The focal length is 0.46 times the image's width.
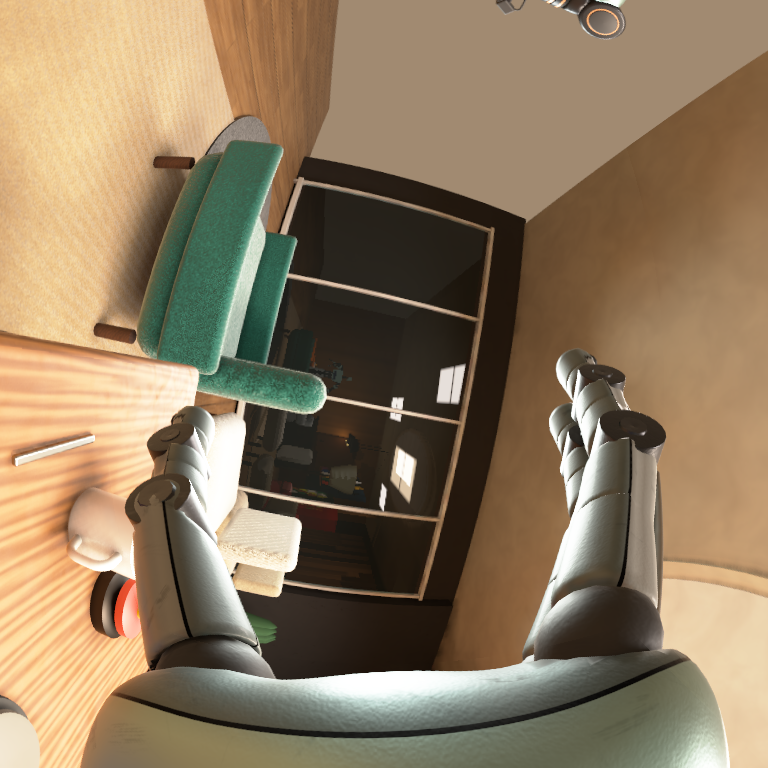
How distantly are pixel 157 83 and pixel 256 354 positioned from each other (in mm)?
1603

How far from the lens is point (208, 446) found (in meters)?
0.118

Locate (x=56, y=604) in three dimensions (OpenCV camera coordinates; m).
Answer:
(-0.349, 0.235, 0.210)

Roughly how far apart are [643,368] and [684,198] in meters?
1.486

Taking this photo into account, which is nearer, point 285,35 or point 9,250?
point 9,250

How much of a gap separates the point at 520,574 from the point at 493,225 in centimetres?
456.1

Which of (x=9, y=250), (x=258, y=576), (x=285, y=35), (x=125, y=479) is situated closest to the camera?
(x=125, y=479)

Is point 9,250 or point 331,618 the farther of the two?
point 331,618

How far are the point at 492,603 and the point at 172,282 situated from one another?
4.388 m

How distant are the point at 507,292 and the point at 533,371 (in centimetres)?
130.7

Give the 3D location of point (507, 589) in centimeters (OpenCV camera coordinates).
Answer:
(138.9, 231.1, 338.5)

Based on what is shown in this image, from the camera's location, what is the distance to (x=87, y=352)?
285 millimetres

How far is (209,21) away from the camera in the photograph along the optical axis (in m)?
0.941

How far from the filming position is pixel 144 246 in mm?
1341

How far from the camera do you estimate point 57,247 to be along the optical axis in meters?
0.767

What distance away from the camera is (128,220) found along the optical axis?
3.741 feet

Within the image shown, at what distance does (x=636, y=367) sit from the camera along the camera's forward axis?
7.859ft

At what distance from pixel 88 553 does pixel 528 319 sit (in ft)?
15.528

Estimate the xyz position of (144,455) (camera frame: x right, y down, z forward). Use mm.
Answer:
(-362, 108, 448)

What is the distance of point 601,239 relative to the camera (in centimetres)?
298.1

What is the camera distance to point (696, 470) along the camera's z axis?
1643 mm

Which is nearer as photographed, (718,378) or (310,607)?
(718,378)

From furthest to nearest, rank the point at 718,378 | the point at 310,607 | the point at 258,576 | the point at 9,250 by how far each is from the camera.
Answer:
1. the point at 310,607
2. the point at 258,576
3. the point at 718,378
4. the point at 9,250
